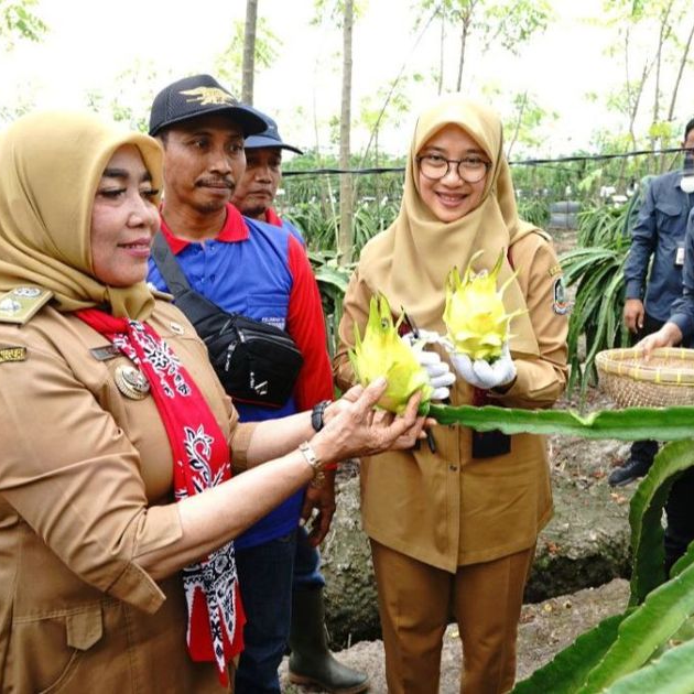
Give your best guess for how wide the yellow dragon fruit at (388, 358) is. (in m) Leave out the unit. 0.1
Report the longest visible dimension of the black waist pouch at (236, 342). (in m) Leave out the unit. 0.4
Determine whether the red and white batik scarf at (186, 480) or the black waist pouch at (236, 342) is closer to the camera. red and white batik scarf
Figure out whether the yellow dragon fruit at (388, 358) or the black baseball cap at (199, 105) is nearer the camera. yellow dragon fruit
